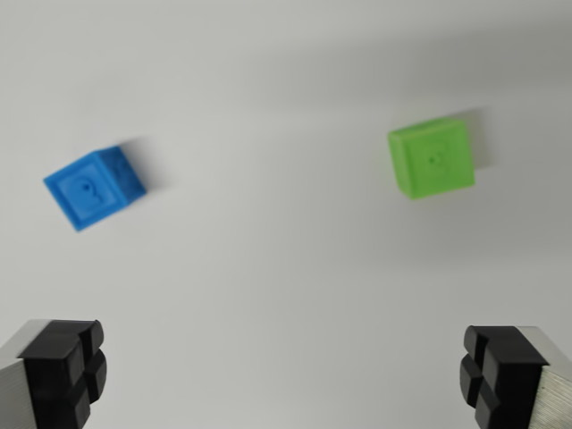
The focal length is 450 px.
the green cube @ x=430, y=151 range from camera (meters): 0.378
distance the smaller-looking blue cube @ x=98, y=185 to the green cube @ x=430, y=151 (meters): 0.283
